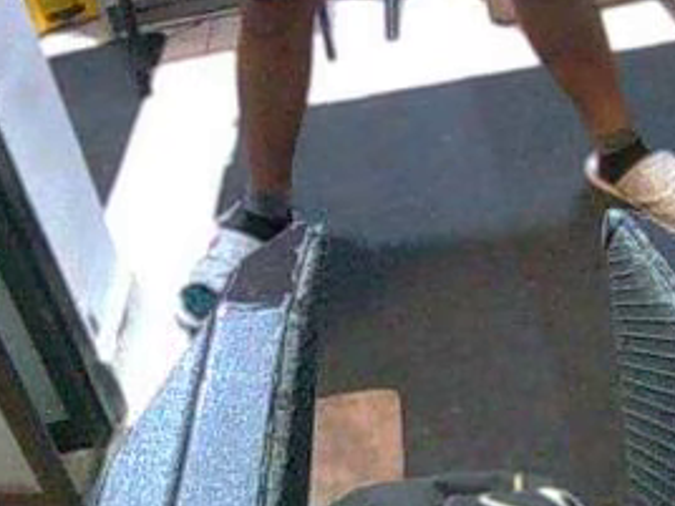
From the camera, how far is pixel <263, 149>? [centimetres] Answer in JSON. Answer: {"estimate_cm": 135.6}
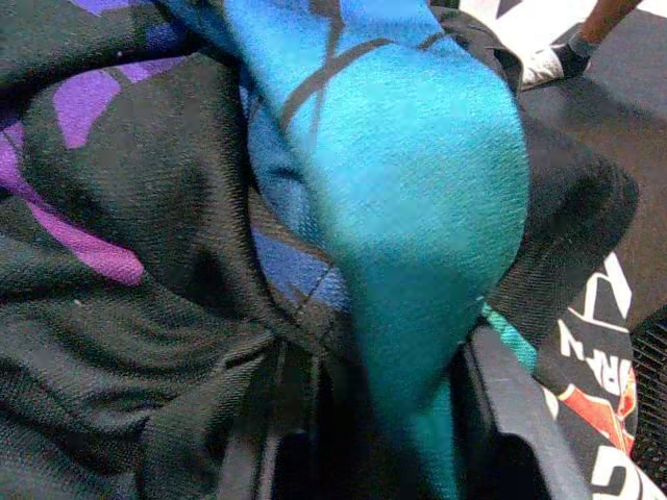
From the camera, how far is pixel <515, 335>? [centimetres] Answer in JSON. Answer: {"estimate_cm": 9.0}
